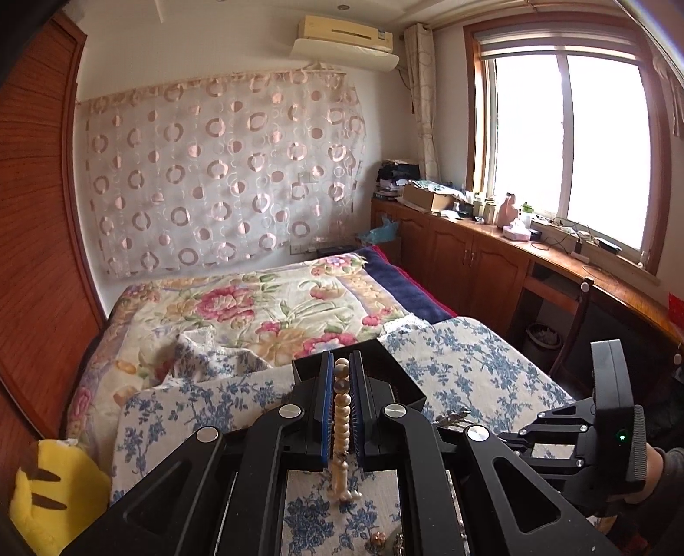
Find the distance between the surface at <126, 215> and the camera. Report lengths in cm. 147.5 centimetres
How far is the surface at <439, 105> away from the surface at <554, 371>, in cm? 212.6 centimetres
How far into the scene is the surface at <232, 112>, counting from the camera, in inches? 61.5 inches
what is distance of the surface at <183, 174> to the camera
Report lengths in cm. 159.0 centimetres
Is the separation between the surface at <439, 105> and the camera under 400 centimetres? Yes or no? yes
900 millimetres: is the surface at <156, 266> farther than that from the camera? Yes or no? yes
